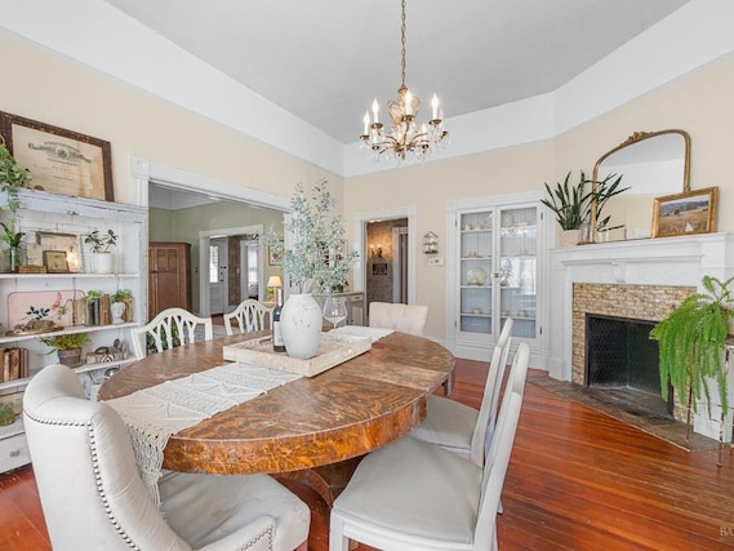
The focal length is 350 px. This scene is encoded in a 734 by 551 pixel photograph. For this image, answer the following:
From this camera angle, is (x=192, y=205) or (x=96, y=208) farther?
(x=192, y=205)

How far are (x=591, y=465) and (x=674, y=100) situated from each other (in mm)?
2946

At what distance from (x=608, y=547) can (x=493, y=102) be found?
4.27 meters

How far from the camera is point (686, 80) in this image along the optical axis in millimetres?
2851

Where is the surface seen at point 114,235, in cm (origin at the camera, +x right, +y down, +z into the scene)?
(-196, -31, 258)

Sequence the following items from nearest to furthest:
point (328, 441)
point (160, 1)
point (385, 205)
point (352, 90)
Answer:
point (328, 441)
point (160, 1)
point (352, 90)
point (385, 205)

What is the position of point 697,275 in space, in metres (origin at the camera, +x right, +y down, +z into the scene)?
(2.42, 0.00, 2.65)

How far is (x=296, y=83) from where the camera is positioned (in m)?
3.69

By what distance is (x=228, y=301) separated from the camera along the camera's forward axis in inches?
349

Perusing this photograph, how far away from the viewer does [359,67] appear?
3430 mm

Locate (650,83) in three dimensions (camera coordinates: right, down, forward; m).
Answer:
(2.43, -1.65, 3.08)

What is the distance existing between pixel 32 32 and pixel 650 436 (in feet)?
16.5

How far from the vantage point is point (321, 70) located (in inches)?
137

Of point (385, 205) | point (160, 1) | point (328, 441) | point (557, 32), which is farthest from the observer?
point (385, 205)

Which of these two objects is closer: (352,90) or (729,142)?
(729,142)

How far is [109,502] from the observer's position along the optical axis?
2.08 ft

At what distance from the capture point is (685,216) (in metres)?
2.81

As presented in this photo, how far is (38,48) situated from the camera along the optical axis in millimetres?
2210

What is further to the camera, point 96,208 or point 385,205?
point 385,205

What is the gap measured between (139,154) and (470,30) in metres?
2.96

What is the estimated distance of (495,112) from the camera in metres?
4.38

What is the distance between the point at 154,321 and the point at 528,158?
14.0 ft

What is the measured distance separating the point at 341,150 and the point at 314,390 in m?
4.83
